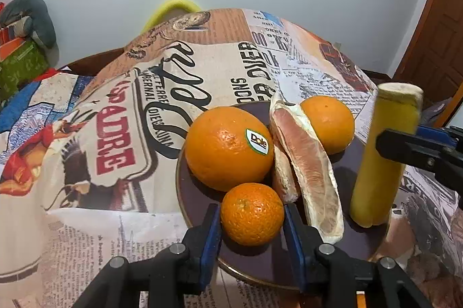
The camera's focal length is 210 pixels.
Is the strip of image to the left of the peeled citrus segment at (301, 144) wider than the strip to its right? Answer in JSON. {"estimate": "yes"}
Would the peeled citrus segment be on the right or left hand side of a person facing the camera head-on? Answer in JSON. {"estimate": "left"}
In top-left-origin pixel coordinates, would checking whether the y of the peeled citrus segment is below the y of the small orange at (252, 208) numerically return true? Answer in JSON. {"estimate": "yes"}
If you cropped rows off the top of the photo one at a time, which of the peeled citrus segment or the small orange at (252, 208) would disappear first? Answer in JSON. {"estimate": "the peeled citrus segment"}
